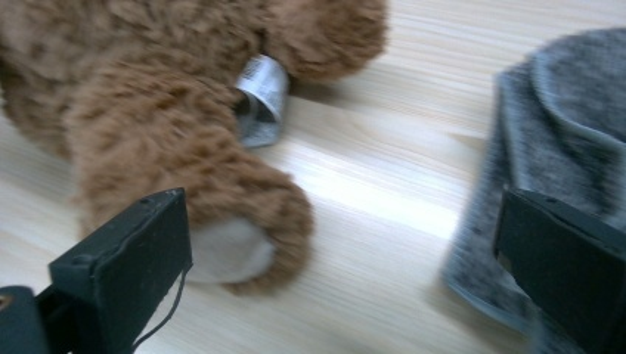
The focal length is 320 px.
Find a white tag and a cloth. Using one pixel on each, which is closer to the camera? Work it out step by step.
White tag: at (262, 96), depth ≈ 17.7 cm
Cloth: at (561, 124), depth ≈ 13.9 cm
Depths: 13.9 < 17.7
Answer: cloth
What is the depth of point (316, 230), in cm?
17.0
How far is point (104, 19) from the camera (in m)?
0.153
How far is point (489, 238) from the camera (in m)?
0.151
